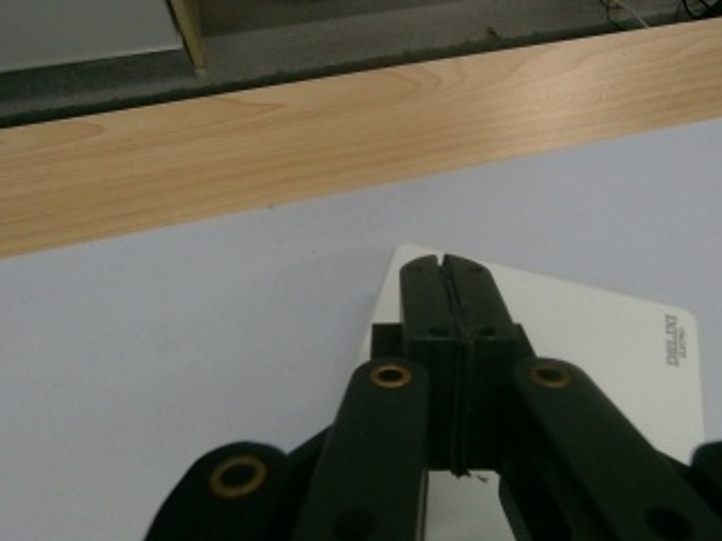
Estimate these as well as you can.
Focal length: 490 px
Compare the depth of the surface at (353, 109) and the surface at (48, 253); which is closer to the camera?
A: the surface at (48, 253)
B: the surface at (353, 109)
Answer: A
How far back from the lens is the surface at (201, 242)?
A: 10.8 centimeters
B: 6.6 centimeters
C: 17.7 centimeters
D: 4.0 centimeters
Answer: C
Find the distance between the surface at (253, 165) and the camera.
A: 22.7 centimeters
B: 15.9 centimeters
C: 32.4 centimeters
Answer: A
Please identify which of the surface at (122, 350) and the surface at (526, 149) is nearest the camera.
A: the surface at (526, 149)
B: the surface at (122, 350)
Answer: B
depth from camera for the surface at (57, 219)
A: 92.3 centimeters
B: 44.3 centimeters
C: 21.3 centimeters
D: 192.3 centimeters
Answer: C
